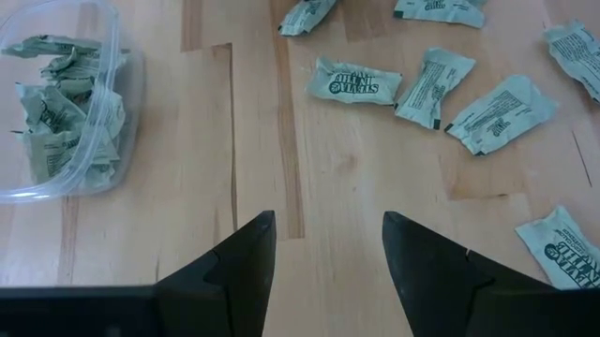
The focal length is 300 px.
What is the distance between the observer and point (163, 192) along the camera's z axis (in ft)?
0.693

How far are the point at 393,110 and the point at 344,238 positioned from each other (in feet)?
0.291

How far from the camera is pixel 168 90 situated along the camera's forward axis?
0.233 meters

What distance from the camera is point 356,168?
0.636 ft

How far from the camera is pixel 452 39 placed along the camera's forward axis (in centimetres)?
20.6

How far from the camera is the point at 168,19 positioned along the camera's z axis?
253mm

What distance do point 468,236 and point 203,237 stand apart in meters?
0.162

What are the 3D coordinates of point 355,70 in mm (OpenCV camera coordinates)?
(36, -69, 206)

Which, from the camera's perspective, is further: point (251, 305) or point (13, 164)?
point (13, 164)

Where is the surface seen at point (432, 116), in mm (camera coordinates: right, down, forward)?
(81, -34, 188)

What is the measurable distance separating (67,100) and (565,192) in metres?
0.322

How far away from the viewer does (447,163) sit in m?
0.185

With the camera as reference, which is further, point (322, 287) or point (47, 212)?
point (47, 212)

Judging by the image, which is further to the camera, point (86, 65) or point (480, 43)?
point (86, 65)

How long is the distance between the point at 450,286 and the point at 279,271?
0.133 meters

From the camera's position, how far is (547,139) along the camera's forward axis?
179mm

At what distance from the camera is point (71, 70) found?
222mm
